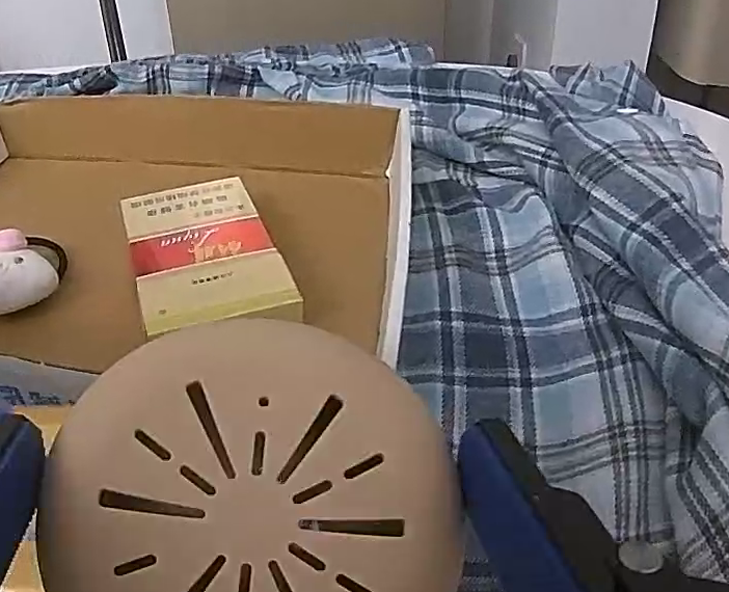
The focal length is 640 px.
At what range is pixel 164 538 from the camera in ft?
0.33

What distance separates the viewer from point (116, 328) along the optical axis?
0.24 metres

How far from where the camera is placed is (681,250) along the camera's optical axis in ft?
0.74

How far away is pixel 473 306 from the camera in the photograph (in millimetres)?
255

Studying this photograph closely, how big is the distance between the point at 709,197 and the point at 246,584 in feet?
0.96

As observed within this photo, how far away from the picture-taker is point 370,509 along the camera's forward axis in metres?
0.11

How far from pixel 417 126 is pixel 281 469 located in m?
0.27

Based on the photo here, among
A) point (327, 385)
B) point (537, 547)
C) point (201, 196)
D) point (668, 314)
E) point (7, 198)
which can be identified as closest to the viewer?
point (537, 547)

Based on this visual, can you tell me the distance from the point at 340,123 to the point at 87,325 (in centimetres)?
15.3

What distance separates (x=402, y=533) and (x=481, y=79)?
0.995 feet

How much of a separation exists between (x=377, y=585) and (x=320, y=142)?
245 mm

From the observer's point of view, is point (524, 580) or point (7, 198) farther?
point (7, 198)

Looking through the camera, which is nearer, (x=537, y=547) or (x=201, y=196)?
(x=537, y=547)

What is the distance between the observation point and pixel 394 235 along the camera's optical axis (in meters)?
0.25

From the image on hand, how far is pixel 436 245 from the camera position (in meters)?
0.28

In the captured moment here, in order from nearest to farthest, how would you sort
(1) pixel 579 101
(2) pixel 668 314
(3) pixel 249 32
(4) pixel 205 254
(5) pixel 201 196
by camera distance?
(2) pixel 668 314
(4) pixel 205 254
(5) pixel 201 196
(1) pixel 579 101
(3) pixel 249 32

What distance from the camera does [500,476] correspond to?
0.10 meters

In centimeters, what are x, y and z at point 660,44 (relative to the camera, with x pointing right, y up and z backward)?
(72.6, 56.7, -131.3)

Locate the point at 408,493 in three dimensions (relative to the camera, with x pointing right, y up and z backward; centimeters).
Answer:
(0.9, -3.5, -11.0)

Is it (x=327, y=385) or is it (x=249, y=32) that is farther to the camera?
(x=249, y=32)

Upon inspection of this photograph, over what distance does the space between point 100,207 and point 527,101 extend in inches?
9.21

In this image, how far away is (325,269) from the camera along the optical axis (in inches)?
10.57

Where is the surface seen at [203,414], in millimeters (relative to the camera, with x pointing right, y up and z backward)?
(-28, -22, -111)
